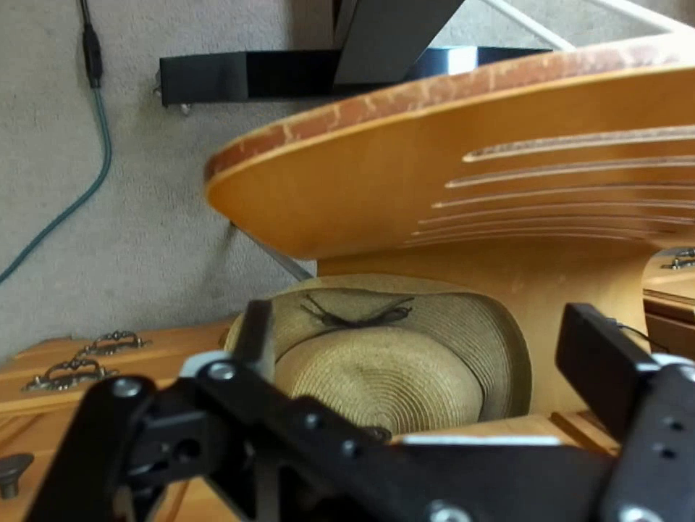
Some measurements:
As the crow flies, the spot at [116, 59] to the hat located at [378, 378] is 0.75 m.
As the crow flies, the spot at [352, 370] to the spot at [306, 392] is 0.05 m.
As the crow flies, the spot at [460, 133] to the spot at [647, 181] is 0.16 m.
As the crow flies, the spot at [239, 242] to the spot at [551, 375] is 0.56 m.
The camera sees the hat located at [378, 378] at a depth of 0.47 m.
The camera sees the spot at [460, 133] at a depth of 0.19 m.
